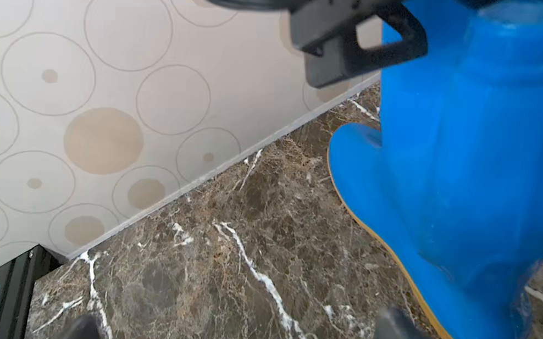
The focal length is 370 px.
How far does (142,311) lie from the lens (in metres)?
0.424

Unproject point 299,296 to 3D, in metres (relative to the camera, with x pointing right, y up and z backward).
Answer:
(0.025, -0.111, -0.376)

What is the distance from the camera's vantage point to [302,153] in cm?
49.0

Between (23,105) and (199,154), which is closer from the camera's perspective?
(23,105)

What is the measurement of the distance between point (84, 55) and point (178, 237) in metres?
0.242

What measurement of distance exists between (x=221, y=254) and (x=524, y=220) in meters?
0.325

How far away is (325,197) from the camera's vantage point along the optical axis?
1.433 ft

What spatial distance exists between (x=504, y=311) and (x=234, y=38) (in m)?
0.386

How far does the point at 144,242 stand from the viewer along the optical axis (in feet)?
1.597

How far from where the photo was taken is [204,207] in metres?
0.489

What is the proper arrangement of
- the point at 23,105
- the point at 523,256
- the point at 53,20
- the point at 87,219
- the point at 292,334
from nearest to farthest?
1. the point at 523,256
2. the point at 292,334
3. the point at 53,20
4. the point at 23,105
5. the point at 87,219

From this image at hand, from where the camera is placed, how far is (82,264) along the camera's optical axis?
502 mm

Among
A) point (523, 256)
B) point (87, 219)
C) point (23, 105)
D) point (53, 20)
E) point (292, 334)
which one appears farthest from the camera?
point (87, 219)

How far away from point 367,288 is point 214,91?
0.306 metres

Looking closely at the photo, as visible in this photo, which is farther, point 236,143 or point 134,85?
point 236,143

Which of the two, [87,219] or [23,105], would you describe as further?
[87,219]

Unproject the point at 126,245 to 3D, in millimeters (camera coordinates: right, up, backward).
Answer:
(-196, -93, -494)

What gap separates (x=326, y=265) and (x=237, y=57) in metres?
0.277

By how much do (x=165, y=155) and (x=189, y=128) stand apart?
5.5 centimetres

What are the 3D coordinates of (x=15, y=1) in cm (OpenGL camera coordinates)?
(-28.1, 17.2, -36.1)

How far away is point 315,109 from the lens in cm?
59.9

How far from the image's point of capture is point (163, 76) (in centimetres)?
47.4

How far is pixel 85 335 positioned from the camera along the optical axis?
86 mm
